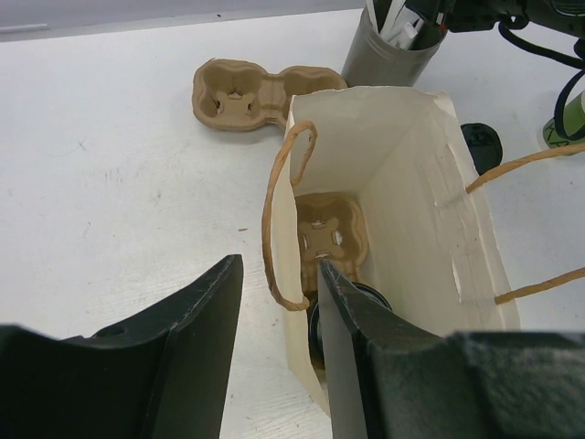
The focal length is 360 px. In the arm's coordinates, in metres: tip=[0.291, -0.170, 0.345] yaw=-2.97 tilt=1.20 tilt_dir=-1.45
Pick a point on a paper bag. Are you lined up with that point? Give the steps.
Paper bag: pixel (440, 211)
Where the gripper would land if it went straight down: (258, 315)
Error right in the image ≈ 0.137 m
Error up in the image ≈ 0.069 m
Image right, in the arm's axes = (cos(yaw), sin(yaw)) = (cos(-2.97), sin(-2.97)) = (-0.985, -0.171)
Image up, in the arm's axes = (-sin(yaw), cos(yaw)) = (0.171, -0.985)
Move = error right × image right + error up × image up = 0.137 × (-0.985, -0.171) + 0.069 × (0.171, -0.985) = (-0.123, -0.091) m
Target = tip + move = (0.291, -0.170) + (-0.123, -0.091) = (0.168, -0.261) m
Length of the move = √((-0.123)² + (-0.091)²) = 0.153 m
Lined up (within 0.02 m)? 0.153 ≥ 0.02, so no
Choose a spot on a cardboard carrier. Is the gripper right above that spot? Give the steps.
Cardboard carrier: pixel (329, 229)
Where the gripper would land if it went straight down: (258, 315)
Error right in the image ≈ 0.093 m
Error up in the image ≈ 0.117 m
Image right, in the arm's axes = (cos(yaw), sin(yaw)) = (cos(-2.97), sin(-2.97)) = (-0.985, -0.171)
Image up, in the arm's axes = (-sin(yaw), cos(yaw)) = (0.171, -0.985)
Move = error right × image right + error up × image up = 0.093 × (-0.985, -0.171) + 0.117 × (0.171, -0.985) = (-0.072, -0.131) m
Target = tip + move = (0.291, -0.170) + (-0.072, -0.131) = (0.219, -0.301) m
Length of the move = √((-0.072)² + (-0.131)²) = 0.149 m
Lined up (within 0.02 m)? 0.149 ≥ 0.02, so no
